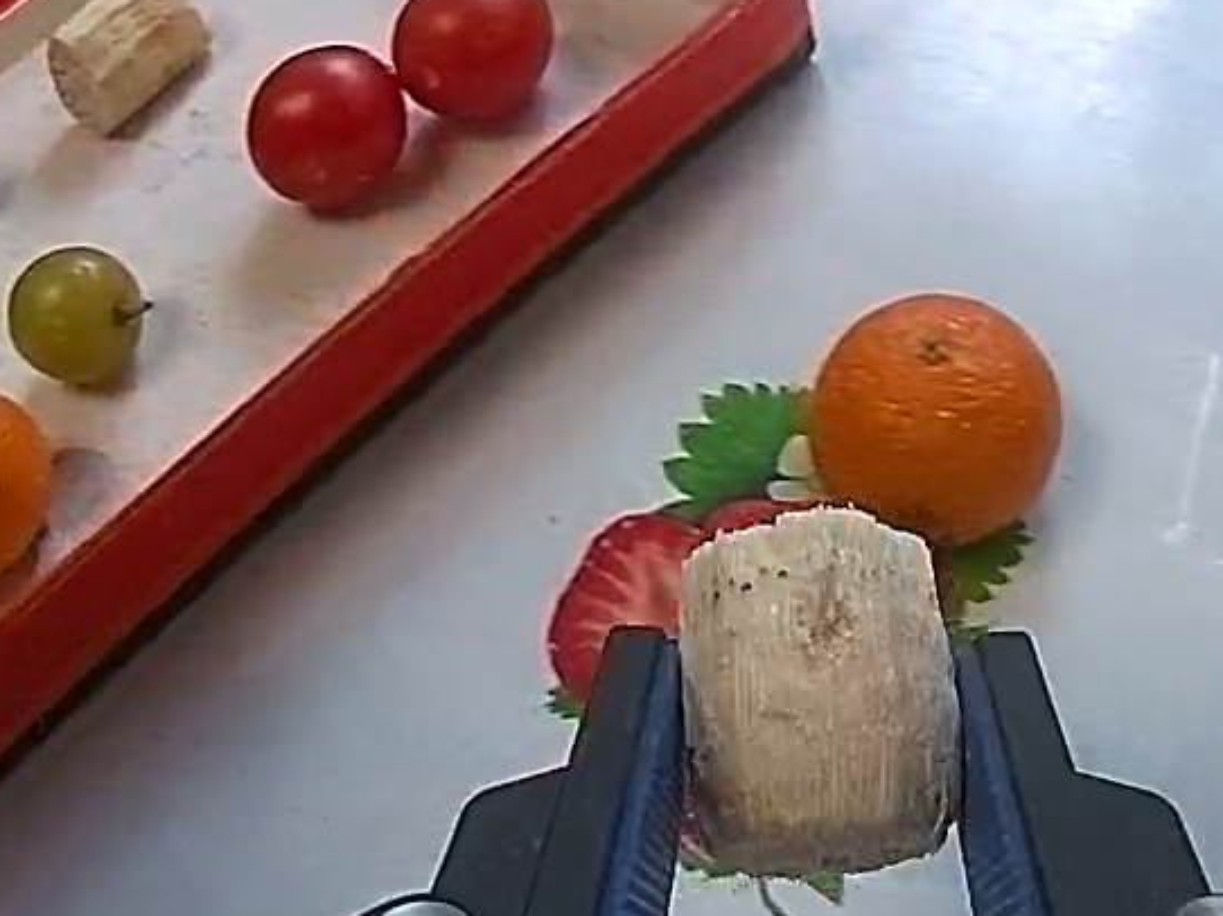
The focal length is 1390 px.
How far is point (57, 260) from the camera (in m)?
0.232
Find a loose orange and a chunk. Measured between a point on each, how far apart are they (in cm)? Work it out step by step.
Loose orange: pixel (937, 411), depth ≈ 18.4 cm
Chunk: pixel (824, 696), depth ≈ 10.9 cm
Difference across the image ≈ 2.4 cm
Depth difference = 18.4 - 10.9 = 7.5 cm
Distance = sqrt(difference across the image^2 + depth difference^2) = sqrt(2.4^2 + 7.5^2) = 7.9 cm
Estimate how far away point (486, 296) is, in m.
0.228
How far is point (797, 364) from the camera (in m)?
0.228
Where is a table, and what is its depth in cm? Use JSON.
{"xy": [1221, 159], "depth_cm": 24.8}
